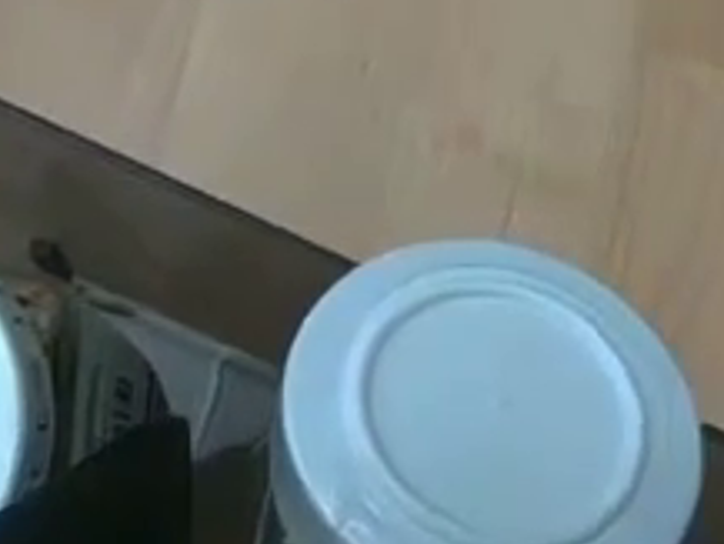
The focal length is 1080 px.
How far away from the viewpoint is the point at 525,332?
10.0 cm

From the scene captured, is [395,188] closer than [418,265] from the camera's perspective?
No

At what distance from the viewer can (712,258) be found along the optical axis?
0.788 feet

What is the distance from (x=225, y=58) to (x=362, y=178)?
0.040 meters

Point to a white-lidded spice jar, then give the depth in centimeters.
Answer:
(482,462), 9.6 centimeters

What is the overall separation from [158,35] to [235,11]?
0.018 meters

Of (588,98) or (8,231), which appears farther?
(588,98)

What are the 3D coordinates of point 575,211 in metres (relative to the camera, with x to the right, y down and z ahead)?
(0.047, -0.013, 0.239)

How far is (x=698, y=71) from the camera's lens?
250mm

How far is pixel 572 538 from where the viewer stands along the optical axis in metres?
0.095

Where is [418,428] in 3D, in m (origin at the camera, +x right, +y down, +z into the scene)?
(0.005, 0.014, 0.096)

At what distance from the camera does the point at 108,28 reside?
0.771 feet

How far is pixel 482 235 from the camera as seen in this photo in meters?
0.235

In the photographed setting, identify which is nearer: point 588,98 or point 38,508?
point 38,508

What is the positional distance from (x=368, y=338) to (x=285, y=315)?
50 millimetres

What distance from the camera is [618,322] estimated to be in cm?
10.1

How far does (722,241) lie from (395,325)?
16.2 centimetres

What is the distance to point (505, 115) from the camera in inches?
9.53
